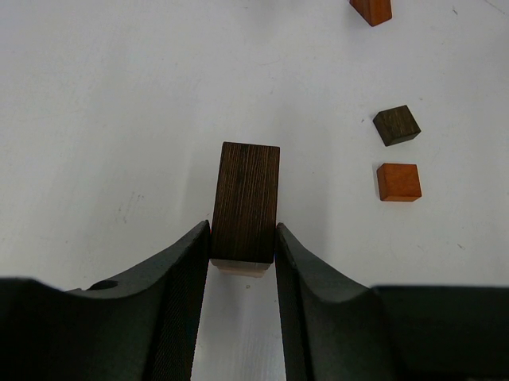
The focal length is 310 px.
Q: Tell me, which is farther from the gripper's fingertips: the reddish-brown block seen at (398, 178) or the short dark-over-tan wood block tower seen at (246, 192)?
a: the short dark-over-tan wood block tower
b: the reddish-brown block
A: b: the reddish-brown block
Q: For the dark cube seen at (396, 126) to end up at the short dark-over-tan wood block tower, does it shift right or left?
a: right
b: left
A: b: left
Q: From the dark cube seen at (396, 126), which vertical direction in the image leads to the short dark-over-tan wood block tower? Choose up or down.
a: down
b: up
A: a: down
Q: If the dark cube seen at (396, 126) were pushed to the short dark-over-tan wood block tower, would it move closer to the viewer or farther from the viewer?
a: closer
b: farther
A: a: closer
